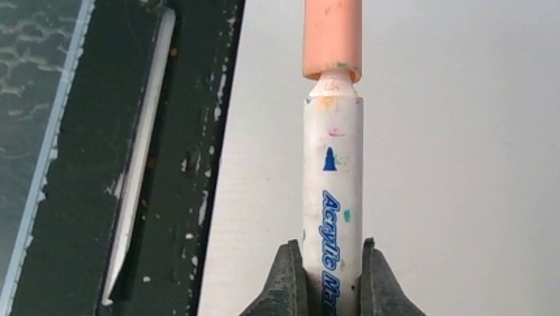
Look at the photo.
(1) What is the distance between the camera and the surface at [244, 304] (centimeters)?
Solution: I'd estimate 35.7 centimeters.
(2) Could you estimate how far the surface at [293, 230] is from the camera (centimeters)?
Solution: 37.2 centimeters from the camera.
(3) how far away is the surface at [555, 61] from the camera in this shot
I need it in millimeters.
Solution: 393 millimeters, roughly.
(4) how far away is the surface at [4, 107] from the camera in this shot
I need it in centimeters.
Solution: Around 45.1 centimeters.
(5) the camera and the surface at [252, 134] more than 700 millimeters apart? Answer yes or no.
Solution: no
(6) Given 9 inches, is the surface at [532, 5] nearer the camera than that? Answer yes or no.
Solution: no
